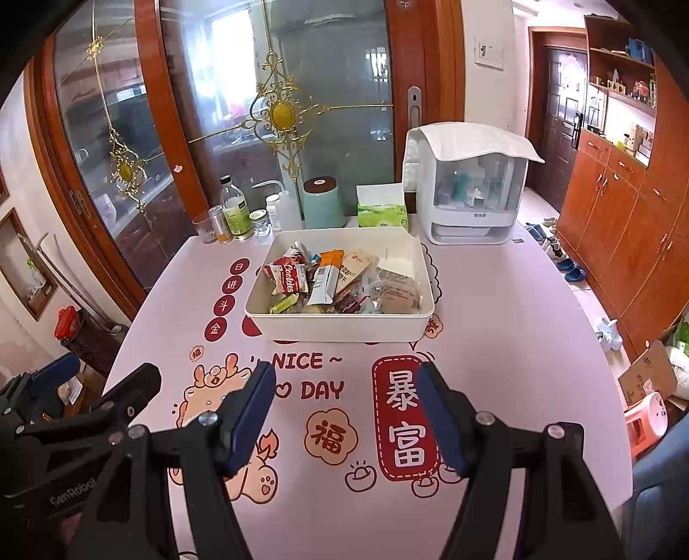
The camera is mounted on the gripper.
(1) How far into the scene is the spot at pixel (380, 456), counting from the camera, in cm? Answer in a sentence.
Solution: The distance between the lens and the spot at pixel (380, 456) is 32.4 cm.
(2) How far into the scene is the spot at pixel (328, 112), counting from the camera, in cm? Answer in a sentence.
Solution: The distance between the lens and the spot at pixel (328, 112) is 56.5 cm.
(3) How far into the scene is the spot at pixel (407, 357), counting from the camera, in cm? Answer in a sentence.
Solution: The distance between the lens and the spot at pixel (407, 357) is 43.3 cm.
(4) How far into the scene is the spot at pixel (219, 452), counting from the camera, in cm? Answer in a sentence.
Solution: The distance between the lens and the spot at pixel (219, 452) is 6.6 cm.
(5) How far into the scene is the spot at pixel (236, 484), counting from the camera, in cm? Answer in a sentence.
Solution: The distance between the lens and the spot at pixel (236, 484) is 29.8 cm.
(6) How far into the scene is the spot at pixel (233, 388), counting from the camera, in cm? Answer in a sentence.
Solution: The distance between the lens and the spot at pixel (233, 388) is 41.6 cm.
